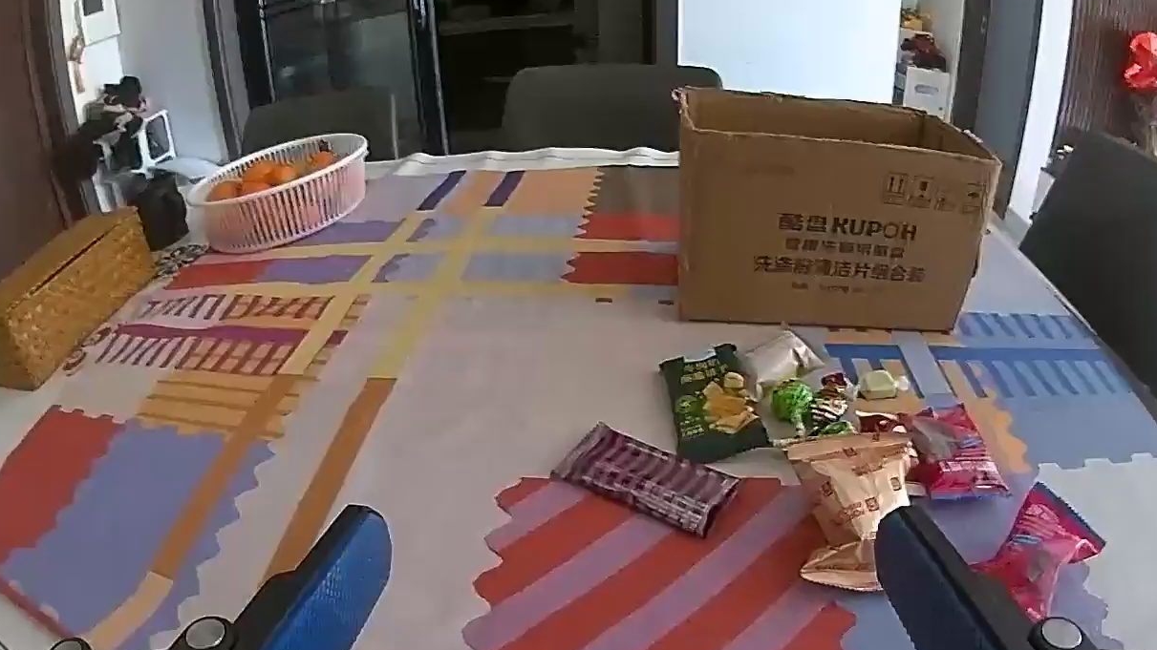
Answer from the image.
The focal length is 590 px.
**Which would more easily pass through a narrow gap, the cardboard box located at (832, 213) or the purple wrapper?**
the purple wrapper

**Suppose the cardboard box located at (832, 213) gets the label 'larger item' and the purple wrapper gets 'smaller item'. Is that labeling mistaken?**
no

